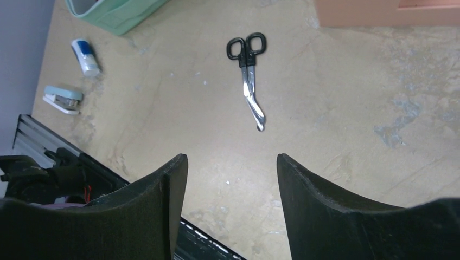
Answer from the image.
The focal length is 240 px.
I need the distance from the fingertips to the scissors. Give it in metres. A rough figure will do.
0.24 meters away.
Which way must you shift to be aligned with the small green box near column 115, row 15: left or right?
From what I can see, left.
What's the distance to the small green box from the camera position in metres? A rough figure will do.
It's roughly 0.41 meters from the lens.
